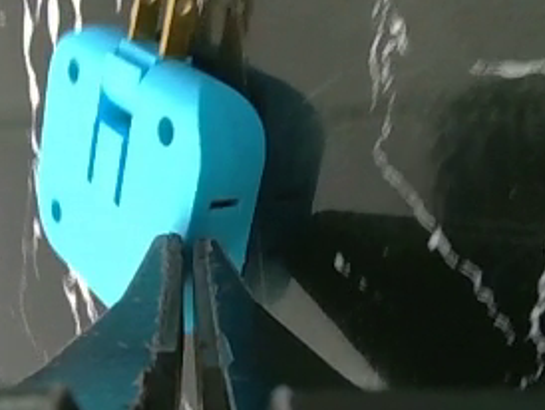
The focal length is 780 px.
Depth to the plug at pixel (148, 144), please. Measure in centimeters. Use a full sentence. Along the camera's viewing axis, the plug at pixel (148, 144) is 14.8 centimeters out.
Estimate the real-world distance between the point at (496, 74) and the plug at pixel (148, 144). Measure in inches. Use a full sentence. The plug at pixel (148, 144) lies at a distance from the point at (496, 74) of about 2.6 inches.
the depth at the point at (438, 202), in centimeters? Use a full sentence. Measured from the camera, the point at (438, 202) is 12.3 centimeters away.
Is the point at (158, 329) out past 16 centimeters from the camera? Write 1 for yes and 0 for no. 0
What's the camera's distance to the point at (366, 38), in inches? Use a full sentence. The camera sees the point at (366, 38) at a depth of 5.1 inches.
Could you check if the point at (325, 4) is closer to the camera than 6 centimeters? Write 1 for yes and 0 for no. 0
